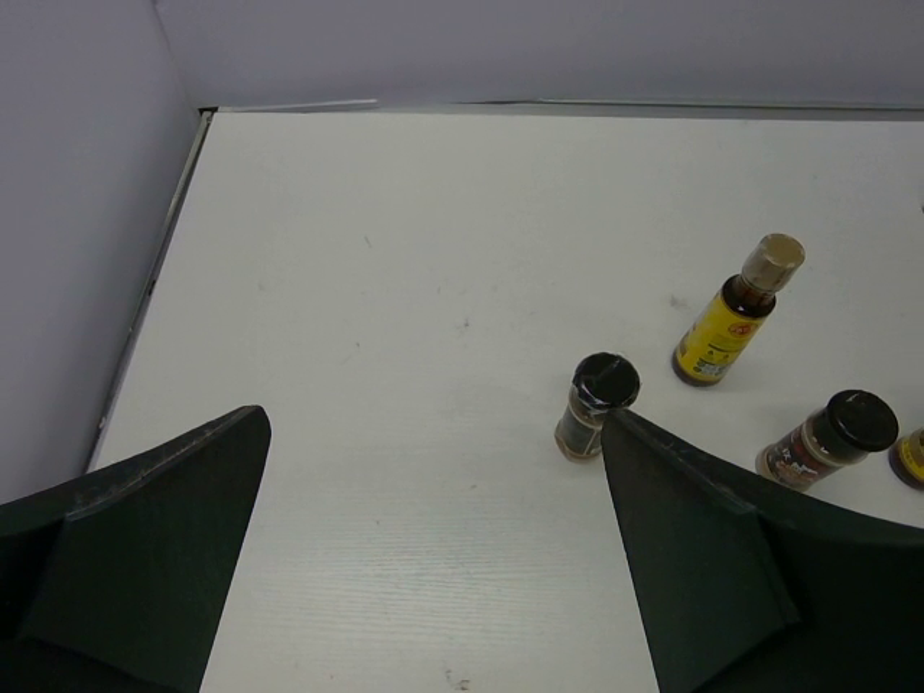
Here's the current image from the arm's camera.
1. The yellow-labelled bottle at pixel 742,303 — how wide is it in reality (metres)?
0.035 metres.
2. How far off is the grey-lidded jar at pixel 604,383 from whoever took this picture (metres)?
0.344 metres.
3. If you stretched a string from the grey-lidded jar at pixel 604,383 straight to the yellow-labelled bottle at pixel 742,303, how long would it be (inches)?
4.5 inches.
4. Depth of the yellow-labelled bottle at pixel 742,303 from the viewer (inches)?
14.6 inches.
